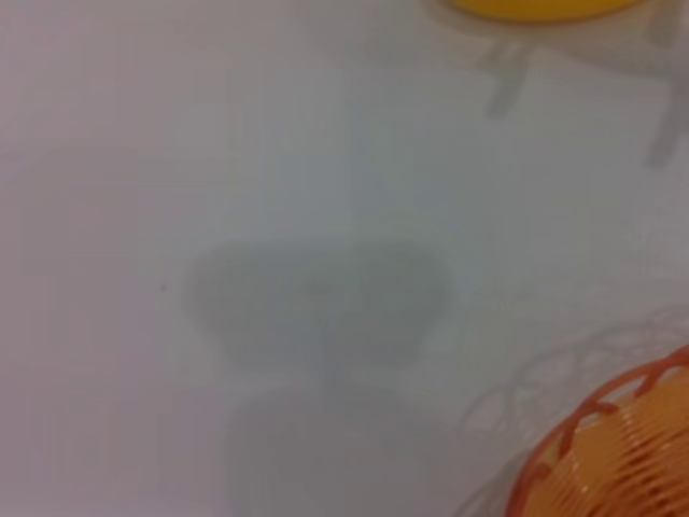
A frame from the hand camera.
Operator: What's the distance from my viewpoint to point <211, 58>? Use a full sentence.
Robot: From the viewpoint of this photo, point <211, 58> is 358 mm away.
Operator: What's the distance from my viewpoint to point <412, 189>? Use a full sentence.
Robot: From the viewpoint of this photo, point <412, 189> is 306 mm away.
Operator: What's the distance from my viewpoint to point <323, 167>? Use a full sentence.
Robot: From the viewpoint of this photo, point <323, 167> is 317 mm away.
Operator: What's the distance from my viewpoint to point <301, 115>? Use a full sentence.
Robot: From the viewpoint of this photo, point <301, 115> is 333 mm away.
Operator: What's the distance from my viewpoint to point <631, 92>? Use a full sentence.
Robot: From the viewpoint of this photo, point <631, 92> is 318 mm away.
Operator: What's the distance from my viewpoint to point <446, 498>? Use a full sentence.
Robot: From the viewpoint of this photo, point <446, 498> is 243 mm away.
